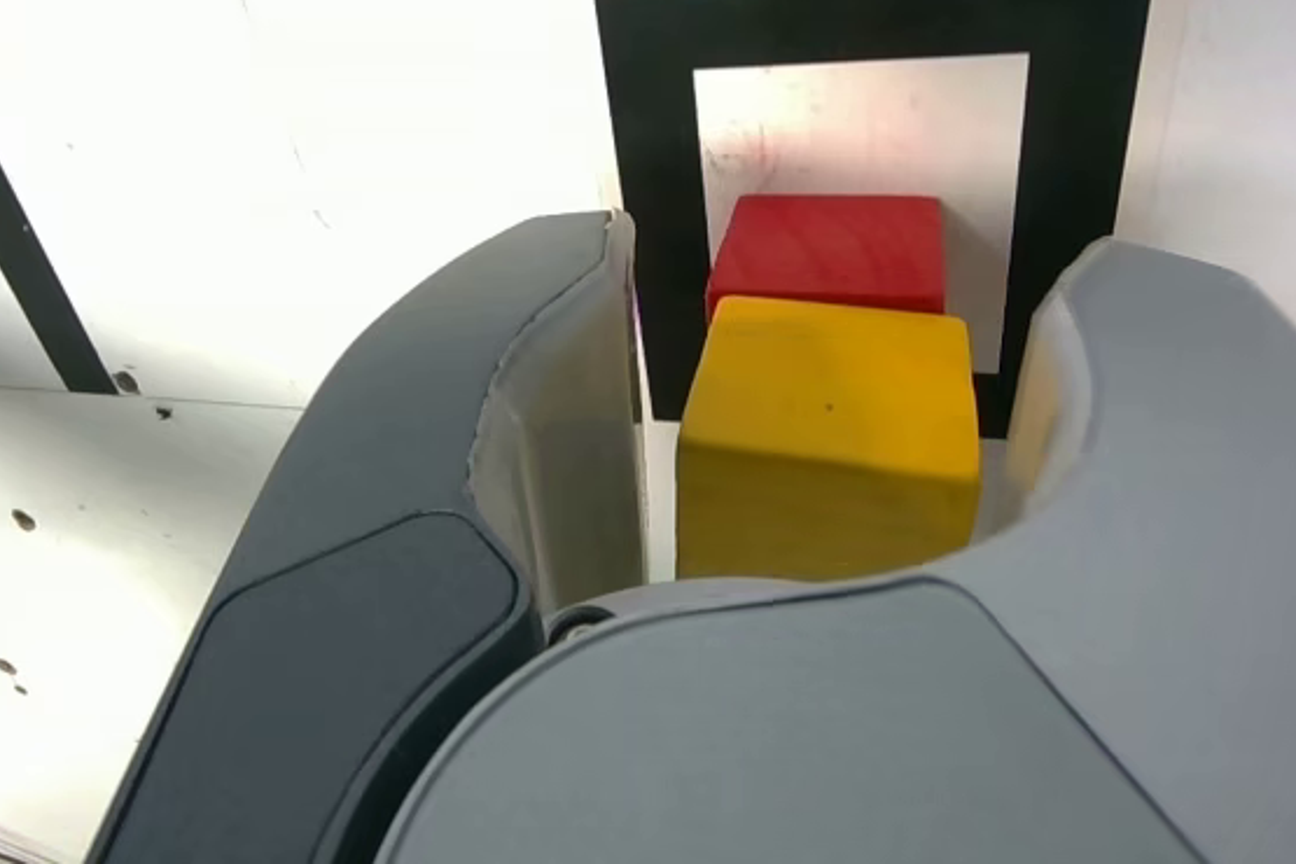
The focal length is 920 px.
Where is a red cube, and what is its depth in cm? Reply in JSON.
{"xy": [865, 251], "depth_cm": 16.5}
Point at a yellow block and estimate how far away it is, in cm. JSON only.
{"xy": [869, 472], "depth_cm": 11.7}
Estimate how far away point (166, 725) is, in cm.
6.3
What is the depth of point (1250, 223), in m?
0.168
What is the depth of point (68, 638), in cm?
37.0
